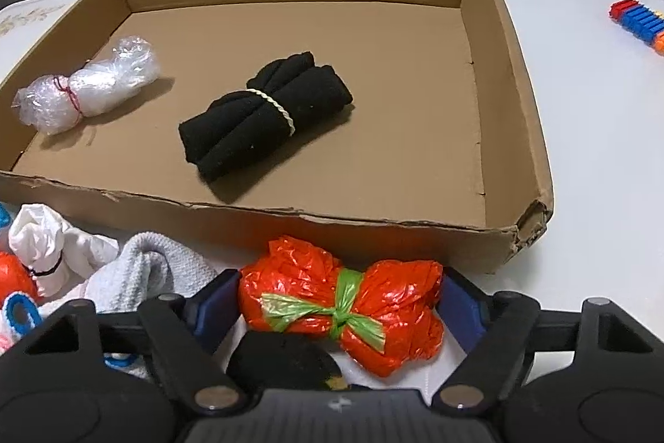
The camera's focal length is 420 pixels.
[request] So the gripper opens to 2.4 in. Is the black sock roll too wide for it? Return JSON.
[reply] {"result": false}
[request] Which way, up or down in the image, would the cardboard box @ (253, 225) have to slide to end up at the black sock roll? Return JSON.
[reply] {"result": "up"}
